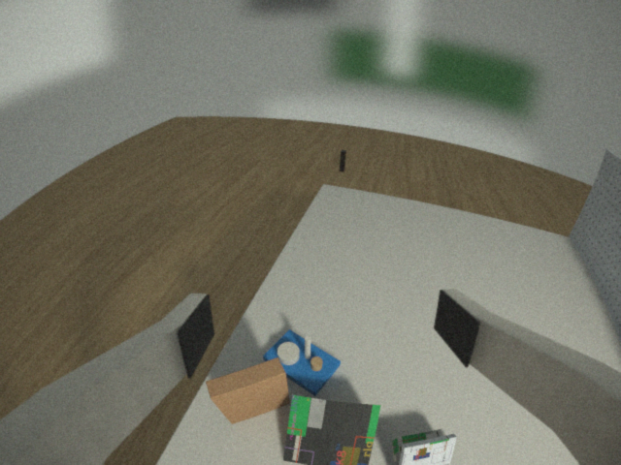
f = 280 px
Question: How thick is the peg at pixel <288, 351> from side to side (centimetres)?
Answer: 3.3 cm

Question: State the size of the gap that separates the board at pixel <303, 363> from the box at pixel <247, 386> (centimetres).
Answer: 2.1 cm

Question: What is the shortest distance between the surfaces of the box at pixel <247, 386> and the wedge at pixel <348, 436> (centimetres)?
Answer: 1.0 cm

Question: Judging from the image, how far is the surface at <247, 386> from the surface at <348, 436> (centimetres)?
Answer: 14.8 cm

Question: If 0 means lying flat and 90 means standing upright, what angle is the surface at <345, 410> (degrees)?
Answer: 37°

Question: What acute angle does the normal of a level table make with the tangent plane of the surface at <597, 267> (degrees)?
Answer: 0°

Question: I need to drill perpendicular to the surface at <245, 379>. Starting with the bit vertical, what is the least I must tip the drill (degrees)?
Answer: 0°

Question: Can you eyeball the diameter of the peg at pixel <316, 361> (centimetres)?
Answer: 1.7 cm

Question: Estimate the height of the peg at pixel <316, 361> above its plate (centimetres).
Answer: 1.6 cm

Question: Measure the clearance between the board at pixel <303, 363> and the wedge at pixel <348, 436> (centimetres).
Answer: 2.5 cm

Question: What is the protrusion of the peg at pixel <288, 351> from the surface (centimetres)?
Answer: 1.5 cm

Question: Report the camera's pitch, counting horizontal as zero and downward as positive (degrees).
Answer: 37°

